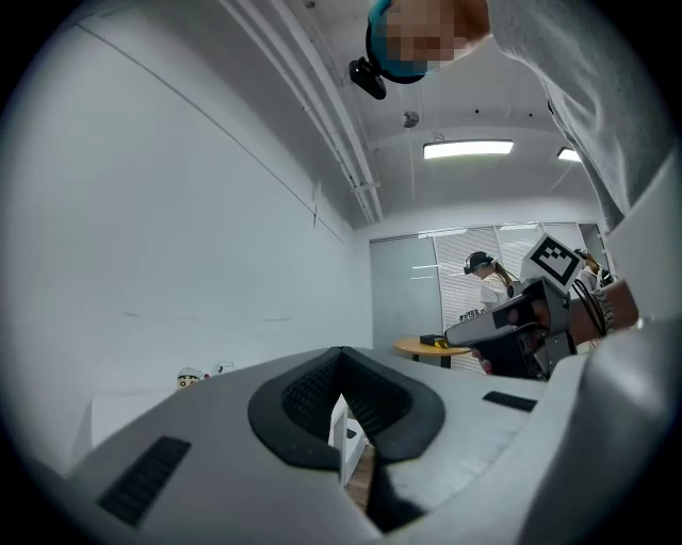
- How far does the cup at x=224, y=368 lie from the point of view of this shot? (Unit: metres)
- Depth: 0.60 metres.
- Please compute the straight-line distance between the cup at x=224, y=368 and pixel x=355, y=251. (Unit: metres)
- Approximately 2.53 metres.
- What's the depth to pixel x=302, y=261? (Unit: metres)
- About 1.41 metres from the camera.
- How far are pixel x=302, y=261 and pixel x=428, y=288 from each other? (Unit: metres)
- Around 1.95 metres, point to point.
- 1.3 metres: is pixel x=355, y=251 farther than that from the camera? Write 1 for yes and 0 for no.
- 1
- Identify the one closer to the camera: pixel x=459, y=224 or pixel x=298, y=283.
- The nearer one is pixel x=298, y=283.
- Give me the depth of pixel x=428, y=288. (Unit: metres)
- It's roughly 2.29 metres from the lens.
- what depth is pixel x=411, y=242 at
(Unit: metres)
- About 2.54 metres.
